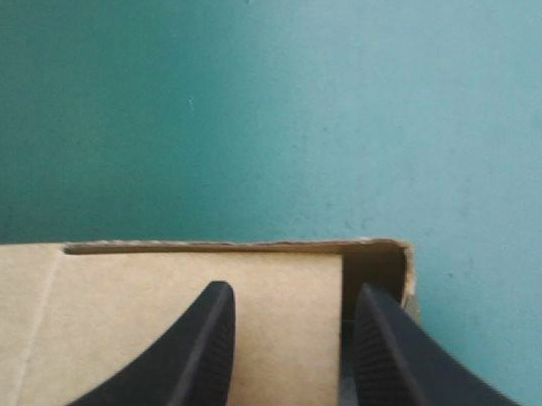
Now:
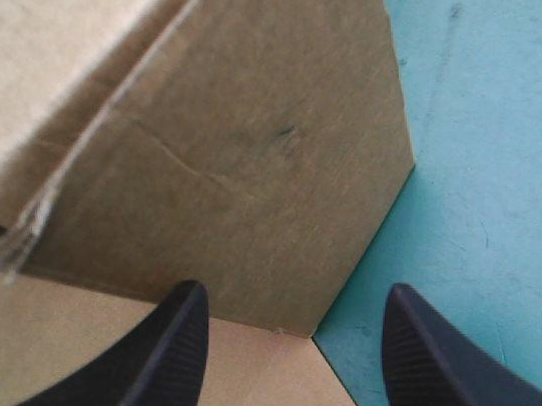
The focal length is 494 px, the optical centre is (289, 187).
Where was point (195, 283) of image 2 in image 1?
on the gripper
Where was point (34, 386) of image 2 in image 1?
out of view
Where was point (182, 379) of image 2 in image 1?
on the gripper
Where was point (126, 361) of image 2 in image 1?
on the gripper
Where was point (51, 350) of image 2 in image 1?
out of view
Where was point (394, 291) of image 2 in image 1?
on the gripper
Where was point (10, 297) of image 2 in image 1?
out of view
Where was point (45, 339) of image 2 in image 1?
out of view
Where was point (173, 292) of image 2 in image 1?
on the gripper
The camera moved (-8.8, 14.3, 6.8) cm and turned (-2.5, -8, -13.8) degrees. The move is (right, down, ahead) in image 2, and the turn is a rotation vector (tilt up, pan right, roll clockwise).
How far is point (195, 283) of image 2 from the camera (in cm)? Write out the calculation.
Same point in image 1: it moves with the camera, so can't triangulate
Depth ≈ 11.5 cm
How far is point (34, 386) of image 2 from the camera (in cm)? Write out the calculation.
Same point in image 1: out of view, so can't triangulate
Depth ≈ 28.4 cm
